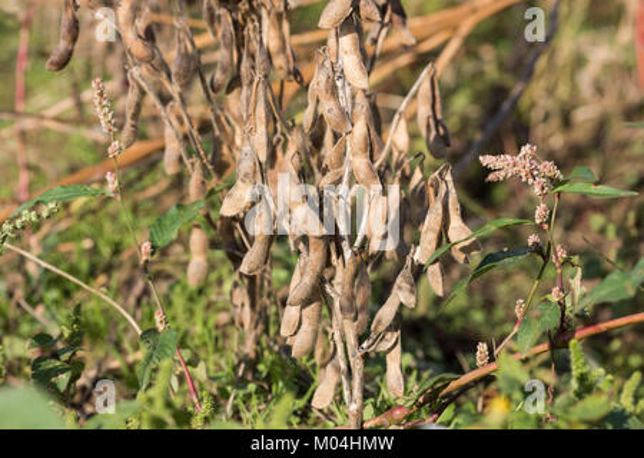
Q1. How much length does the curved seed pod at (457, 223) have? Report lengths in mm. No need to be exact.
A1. 48 millimetres

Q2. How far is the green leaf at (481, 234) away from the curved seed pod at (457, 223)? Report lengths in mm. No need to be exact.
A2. 33 millimetres

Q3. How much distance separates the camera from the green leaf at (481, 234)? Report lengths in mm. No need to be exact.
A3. 506 millimetres

